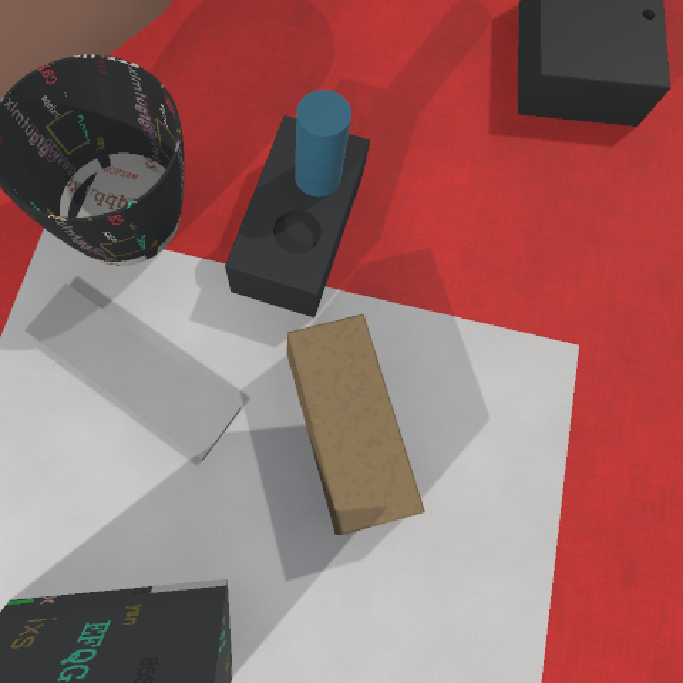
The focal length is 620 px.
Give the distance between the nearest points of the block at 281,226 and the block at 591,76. 9 cm
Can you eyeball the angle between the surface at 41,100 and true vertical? 6 deg
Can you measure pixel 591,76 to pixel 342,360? 19 cm
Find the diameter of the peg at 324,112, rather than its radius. 2 cm
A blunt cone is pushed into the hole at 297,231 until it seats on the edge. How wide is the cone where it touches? 2 cm
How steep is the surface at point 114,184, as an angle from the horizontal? 0 deg
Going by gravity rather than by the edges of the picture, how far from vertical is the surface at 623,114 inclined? 0 deg
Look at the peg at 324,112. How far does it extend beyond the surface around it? 4 cm
